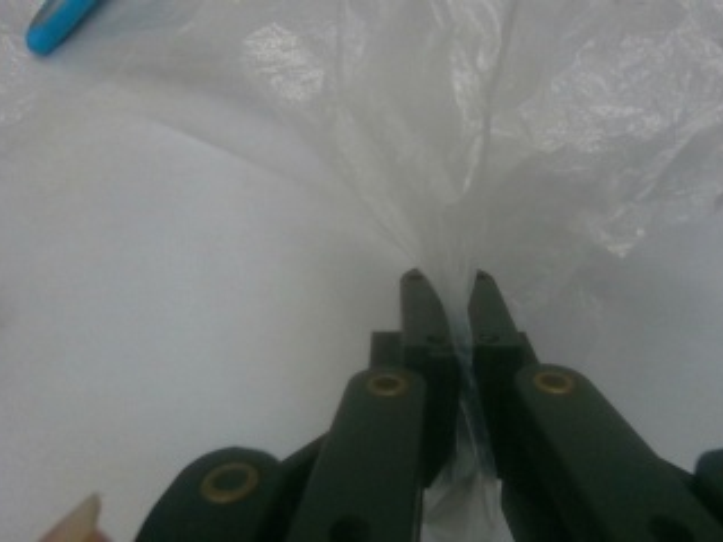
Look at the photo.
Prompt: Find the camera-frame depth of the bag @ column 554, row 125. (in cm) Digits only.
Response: 14.8

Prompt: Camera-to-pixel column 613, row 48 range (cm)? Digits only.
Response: 15.6

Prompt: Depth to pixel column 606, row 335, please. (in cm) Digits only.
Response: 13.4

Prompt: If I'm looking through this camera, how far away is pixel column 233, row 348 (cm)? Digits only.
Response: 14.4

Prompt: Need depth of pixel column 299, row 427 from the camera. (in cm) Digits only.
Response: 13.5

